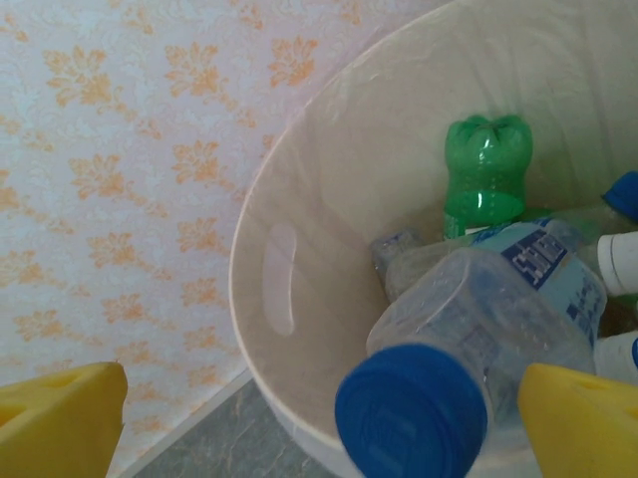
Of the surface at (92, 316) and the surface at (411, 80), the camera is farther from the surface at (92, 316).
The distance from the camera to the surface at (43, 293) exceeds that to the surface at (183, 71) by 89 mm.
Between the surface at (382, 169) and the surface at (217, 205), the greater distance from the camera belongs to the surface at (217, 205).
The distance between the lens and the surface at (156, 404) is 632 mm.
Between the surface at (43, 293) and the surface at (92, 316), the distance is 63 mm.
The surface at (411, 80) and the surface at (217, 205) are 259 mm apart.
